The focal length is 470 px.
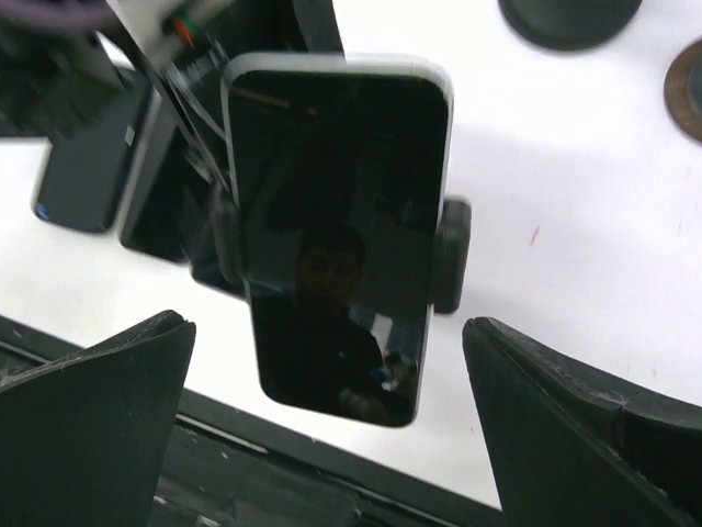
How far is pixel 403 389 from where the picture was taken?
193 millimetres

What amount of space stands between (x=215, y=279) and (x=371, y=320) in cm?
24.7

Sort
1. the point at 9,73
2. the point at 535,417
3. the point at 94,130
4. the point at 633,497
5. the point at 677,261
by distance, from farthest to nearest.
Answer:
the point at 94,130 > the point at 677,261 > the point at 9,73 > the point at 535,417 > the point at 633,497

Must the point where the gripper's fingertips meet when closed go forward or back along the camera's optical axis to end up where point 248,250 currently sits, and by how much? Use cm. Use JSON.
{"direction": "forward", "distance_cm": 2.2}

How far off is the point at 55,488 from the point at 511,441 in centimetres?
9.4

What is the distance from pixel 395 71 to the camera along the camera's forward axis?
13.7cm

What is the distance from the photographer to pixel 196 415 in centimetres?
39.3

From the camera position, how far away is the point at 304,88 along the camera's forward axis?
0.139m

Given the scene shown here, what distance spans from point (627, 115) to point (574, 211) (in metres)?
0.088

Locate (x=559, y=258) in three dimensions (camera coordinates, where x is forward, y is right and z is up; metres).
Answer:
(0.380, 0.165, 0.004)

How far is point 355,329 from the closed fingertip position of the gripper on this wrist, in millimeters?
34

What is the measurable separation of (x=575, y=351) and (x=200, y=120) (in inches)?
12.82

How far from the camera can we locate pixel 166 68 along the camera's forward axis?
17.4 cm

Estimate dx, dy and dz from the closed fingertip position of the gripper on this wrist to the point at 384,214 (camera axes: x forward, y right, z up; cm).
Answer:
(0.9, 1.9, 3.4)

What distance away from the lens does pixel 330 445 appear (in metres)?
0.386

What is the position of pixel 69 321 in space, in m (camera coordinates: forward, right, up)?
(0.406, -0.248, -0.051)

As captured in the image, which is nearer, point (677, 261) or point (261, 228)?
point (261, 228)

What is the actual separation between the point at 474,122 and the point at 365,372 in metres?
0.274

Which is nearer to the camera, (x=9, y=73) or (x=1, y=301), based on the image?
(x=9, y=73)

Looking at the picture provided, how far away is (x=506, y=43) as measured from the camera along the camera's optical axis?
394mm

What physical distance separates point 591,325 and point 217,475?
325 millimetres

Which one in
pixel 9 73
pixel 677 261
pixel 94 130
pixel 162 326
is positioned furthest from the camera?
pixel 94 130

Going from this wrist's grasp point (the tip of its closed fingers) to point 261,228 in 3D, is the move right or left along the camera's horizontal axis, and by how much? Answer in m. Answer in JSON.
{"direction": "left", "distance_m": 0.024}

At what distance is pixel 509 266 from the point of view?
38.2cm

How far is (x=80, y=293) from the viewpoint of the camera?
0.407 meters

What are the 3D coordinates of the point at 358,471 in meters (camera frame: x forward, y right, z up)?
(0.384, 0.006, -0.169)

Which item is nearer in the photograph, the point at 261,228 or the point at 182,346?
the point at 182,346
